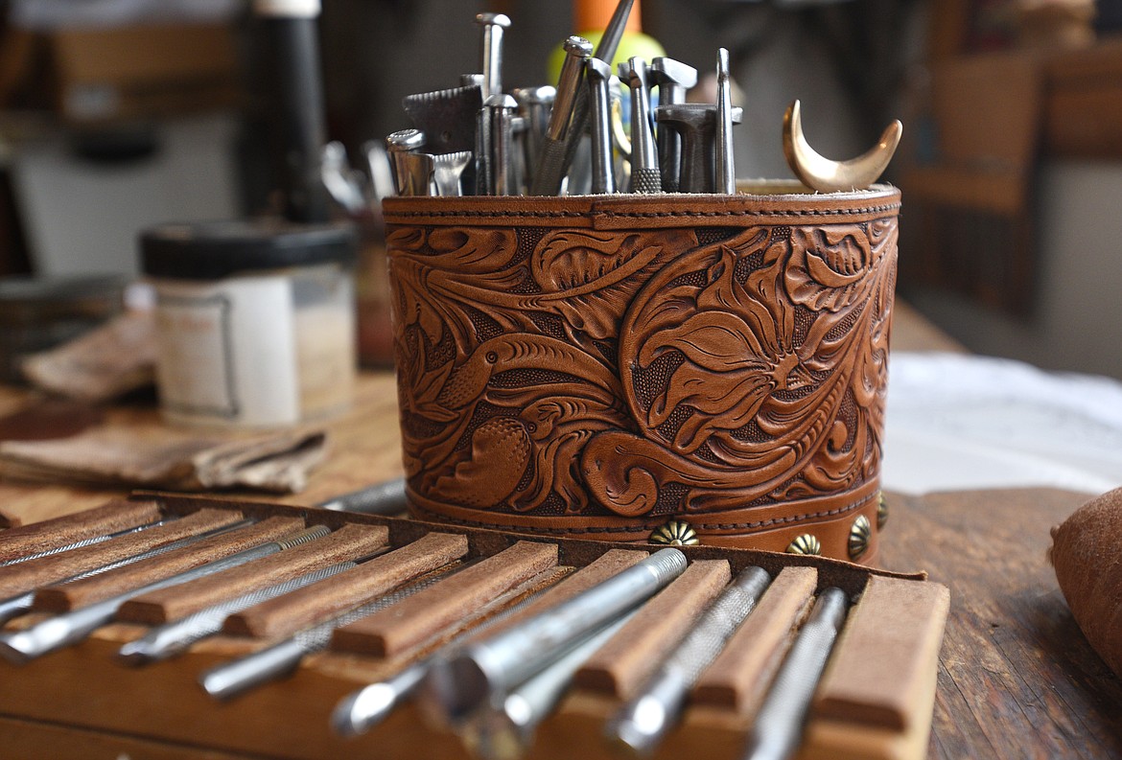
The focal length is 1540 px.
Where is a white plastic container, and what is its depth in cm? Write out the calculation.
Location: (252, 322)
Edges: (167, 225), (334, 414)
Size in pixels = √((334 − 167)² + (414 − 225)²) = 252 px
Physical size ≈ 11.4 cm
Distance from the camera = focal length × physical size / size in pixels = 1540 × 11.4 / 252 = 69.7 cm
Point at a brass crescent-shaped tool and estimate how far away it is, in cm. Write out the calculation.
Location: (833, 170)
Edges: (783, 150), (888, 165)
Size in pixels = √((888 − 783)² + (165 − 150)²) = 106 px
Physical size ≈ 3.3 cm
Distance from the camera = focal length × physical size / size in pixels = 1540 × 3.3 / 106 = 47.9 cm
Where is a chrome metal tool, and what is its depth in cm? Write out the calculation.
Location: (542, 638)
Edges: (430, 702), (684, 555)
Size in pixels = √((684 − 430)² + (702 − 555)²) = 293 px
Physical size ≈ 6.9 cm
Distance from the camera = focal length × physical size / size in pixels = 1540 × 6.9 / 293 = 36.3 cm
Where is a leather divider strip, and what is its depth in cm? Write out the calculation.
Location: (254, 574)
Edges: (119, 619), (388, 531)
Size in pixels = √((388 − 119)² + (619 − 531)²) = 283 px
Physical size ≈ 7.8 cm
Distance from the camera = focal length × physical size / size in pixels = 1540 × 7.8 / 283 = 42.4 cm
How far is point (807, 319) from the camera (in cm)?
46.4
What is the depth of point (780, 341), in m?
0.46
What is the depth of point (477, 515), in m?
0.48
